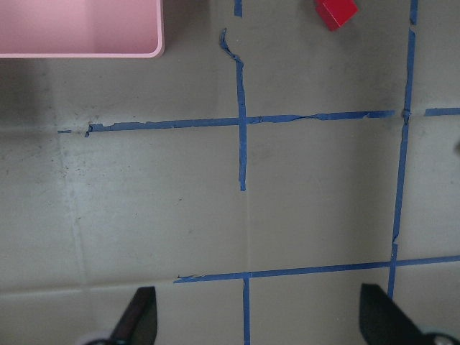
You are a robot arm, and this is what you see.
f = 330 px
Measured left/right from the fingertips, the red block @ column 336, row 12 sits 11.9 cm to the right.
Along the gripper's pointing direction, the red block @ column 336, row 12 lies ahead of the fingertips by 28.7 cm.
